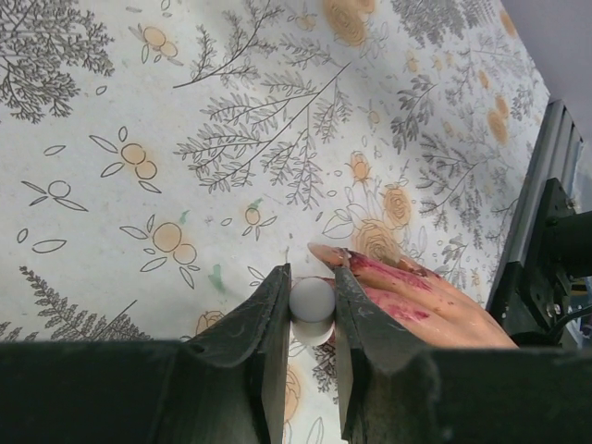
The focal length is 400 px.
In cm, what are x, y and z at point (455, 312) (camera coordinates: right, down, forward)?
(8.8, 4.9, 21.2)

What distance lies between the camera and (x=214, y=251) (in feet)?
0.577

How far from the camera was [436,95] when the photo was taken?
1.115 feet

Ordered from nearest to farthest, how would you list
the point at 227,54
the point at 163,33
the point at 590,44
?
the point at 163,33 → the point at 227,54 → the point at 590,44

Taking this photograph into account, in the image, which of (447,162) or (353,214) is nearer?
(353,214)

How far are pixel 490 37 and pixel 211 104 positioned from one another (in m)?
0.422

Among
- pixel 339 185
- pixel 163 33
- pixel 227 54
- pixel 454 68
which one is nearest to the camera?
pixel 163 33

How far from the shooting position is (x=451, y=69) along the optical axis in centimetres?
37.5

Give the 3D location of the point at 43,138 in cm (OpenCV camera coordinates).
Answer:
(-9.1, -3.0, 14.7)

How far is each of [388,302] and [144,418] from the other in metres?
0.174

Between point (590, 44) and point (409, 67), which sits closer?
point (409, 67)

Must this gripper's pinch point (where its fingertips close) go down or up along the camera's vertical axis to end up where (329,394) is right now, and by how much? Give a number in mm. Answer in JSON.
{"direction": "down", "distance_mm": 64}

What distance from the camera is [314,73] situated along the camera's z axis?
249mm

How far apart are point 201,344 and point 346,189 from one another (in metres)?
0.174

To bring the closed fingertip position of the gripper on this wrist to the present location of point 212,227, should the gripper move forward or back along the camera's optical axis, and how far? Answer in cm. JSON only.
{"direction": "forward", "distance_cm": 3.0}

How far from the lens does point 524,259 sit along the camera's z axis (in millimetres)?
355

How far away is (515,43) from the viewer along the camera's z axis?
0.518 meters

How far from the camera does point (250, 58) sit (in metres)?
0.219

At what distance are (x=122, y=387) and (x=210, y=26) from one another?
8.36 inches

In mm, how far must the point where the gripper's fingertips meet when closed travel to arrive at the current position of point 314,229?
67

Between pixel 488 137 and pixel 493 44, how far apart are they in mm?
158

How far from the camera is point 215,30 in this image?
210 millimetres

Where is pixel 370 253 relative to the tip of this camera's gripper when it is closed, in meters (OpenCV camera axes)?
(0.039, -0.001, 0.087)

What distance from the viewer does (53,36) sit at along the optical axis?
159mm

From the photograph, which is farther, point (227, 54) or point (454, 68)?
point (454, 68)

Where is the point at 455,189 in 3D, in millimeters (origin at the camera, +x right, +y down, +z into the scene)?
(131, -27, 319)

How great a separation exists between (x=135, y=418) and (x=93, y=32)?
0.182 m
